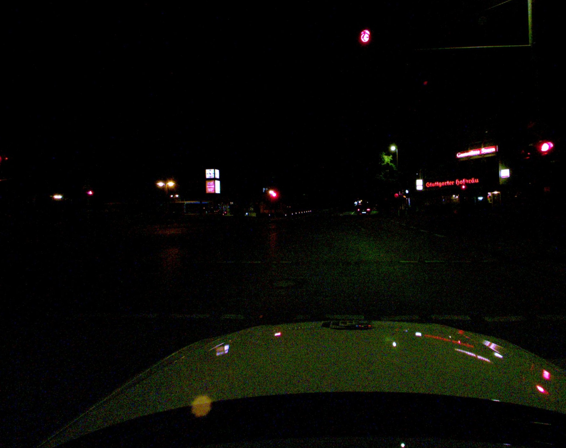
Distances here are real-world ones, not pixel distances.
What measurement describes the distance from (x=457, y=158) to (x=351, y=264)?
3227cm

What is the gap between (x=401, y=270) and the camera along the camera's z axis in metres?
6.90

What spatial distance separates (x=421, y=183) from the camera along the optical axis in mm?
38765

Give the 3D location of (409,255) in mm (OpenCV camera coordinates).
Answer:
(3713, 933, 8794)

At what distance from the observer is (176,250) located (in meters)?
12.4

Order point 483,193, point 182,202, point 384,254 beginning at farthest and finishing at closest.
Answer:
point 182,202
point 483,193
point 384,254

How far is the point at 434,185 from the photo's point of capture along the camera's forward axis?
3586 centimetres

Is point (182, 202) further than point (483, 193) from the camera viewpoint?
Yes

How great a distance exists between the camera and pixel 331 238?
1398 centimetres

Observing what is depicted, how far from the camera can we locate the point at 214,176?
104 feet

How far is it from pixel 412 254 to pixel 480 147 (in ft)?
96.5

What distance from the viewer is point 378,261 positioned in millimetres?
7952

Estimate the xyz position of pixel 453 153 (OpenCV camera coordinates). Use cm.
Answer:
(1999, -813, 3360)

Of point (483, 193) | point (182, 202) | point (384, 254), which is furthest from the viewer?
point (182, 202)

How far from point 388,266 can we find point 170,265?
5.63 meters

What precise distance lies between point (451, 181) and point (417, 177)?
32.4 feet

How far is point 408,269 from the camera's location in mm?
6924

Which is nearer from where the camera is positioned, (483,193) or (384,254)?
(384,254)

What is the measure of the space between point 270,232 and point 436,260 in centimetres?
1215

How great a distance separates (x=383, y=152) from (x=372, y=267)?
31.6 meters

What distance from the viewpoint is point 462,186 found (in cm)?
2754

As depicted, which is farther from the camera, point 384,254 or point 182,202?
point 182,202

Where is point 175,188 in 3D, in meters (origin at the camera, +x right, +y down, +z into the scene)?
(-9.76, -3.31, 31.70)
